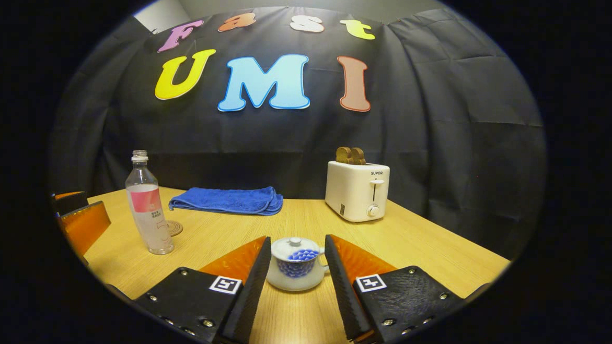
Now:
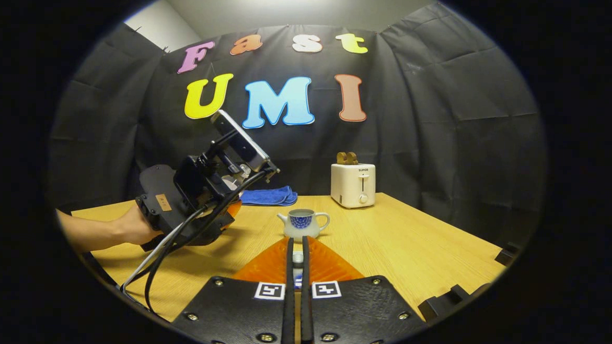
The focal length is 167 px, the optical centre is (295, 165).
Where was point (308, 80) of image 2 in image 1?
[304, 59]
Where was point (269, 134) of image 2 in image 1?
[250, 120]
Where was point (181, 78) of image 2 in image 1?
[159, 56]
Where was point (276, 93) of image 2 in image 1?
[264, 70]
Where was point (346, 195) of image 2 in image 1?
[350, 205]
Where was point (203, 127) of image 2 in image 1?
[172, 110]
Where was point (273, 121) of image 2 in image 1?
[257, 103]
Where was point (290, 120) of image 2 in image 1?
[279, 103]
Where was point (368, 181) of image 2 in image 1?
[381, 188]
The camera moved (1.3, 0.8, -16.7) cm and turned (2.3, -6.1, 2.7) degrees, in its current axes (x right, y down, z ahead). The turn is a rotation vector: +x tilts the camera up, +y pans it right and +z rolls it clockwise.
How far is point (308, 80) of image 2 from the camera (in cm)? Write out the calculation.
Match in image 1: (304, 59)
Lens distortion: too large to triangulate
Estimated depth ≈ 76.1 cm
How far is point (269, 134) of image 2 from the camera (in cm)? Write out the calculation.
Match in image 1: (250, 120)
Lens distortion: too large to triangulate
Estimated depth ≈ 75.2 cm
